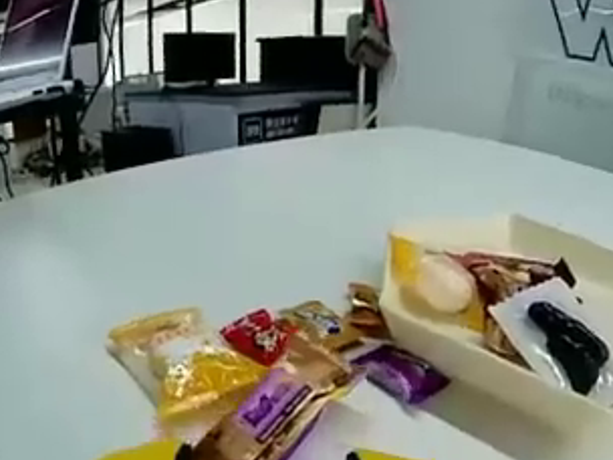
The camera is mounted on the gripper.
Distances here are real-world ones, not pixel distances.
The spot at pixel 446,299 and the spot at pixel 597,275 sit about 0.15 meters from each other.
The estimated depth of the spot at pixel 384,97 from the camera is 2.62 meters.
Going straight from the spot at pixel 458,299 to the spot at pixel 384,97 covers 2.59 meters.
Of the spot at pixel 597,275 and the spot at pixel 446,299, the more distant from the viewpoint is the spot at pixel 597,275.
